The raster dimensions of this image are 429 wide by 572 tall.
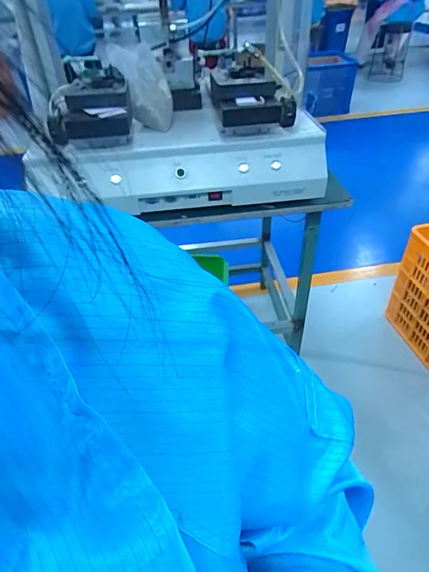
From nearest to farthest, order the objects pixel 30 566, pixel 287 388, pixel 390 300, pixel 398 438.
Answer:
pixel 30 566 < pixel 287 388 < pixel 398 438 < pixel 390 300

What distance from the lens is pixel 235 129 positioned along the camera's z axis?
82.6cm

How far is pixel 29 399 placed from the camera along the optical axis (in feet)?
0.543

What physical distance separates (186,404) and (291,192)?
73.4 cm

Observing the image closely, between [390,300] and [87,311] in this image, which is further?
[390,300]

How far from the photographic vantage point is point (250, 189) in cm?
83.9

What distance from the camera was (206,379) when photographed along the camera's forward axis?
0.650ft

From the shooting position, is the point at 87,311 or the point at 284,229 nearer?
the point at 87,311

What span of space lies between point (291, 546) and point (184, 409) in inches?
7.25

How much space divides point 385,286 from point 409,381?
0.413 metres

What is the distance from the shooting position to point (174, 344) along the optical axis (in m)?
0.196

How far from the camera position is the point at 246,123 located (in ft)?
2.663

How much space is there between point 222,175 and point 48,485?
0.745m

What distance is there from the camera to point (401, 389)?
1388mm

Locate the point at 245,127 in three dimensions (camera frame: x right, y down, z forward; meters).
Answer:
(0.065, -0.330, 0.815)

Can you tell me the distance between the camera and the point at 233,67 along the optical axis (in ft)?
2.951

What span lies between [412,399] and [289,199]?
915 millimetres

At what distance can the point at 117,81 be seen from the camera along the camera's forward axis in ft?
2.748

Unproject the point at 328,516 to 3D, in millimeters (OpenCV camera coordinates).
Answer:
(90, 182, 308)

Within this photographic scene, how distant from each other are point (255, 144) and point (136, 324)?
73.5 cm

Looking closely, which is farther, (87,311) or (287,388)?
(287,388)

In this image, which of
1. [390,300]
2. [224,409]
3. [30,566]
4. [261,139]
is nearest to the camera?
[30,566]

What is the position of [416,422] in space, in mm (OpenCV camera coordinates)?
(665, 447, 1287)
